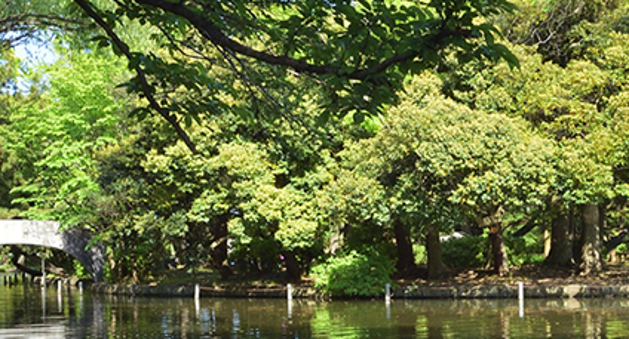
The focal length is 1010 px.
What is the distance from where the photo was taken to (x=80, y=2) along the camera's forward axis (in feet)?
24.0

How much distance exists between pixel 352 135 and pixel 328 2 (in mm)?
25574

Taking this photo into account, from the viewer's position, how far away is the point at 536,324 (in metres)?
20.6

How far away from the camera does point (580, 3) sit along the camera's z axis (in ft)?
104

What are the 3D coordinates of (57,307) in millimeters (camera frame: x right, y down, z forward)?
(-8437, 4527, 33029)

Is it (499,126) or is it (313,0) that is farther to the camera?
(499,126)

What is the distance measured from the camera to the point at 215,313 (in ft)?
89.1

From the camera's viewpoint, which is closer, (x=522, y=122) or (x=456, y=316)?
(x=456, y=316)

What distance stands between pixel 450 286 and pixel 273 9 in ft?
76.7

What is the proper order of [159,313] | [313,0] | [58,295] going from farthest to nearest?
[58,295], [159,313], [313,0]

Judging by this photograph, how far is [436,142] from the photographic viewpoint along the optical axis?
27.9 meters

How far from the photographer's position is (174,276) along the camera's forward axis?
3962 cm

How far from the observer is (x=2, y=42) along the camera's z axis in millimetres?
17691

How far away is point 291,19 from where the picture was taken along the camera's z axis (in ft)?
22.9

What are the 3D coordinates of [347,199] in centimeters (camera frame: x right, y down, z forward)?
(98, 87, 2947)

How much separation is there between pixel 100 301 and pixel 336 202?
10.4 metres

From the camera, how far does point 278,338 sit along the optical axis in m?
19.6

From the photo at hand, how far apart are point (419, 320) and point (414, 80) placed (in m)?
8.13

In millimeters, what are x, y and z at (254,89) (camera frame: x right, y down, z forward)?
(-455, -606, 7699)

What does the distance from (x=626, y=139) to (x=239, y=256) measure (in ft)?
53.6

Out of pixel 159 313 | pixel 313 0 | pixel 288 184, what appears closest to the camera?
pixel 313 0

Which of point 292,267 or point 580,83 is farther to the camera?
point 292,267

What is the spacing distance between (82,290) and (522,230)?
19.0 m
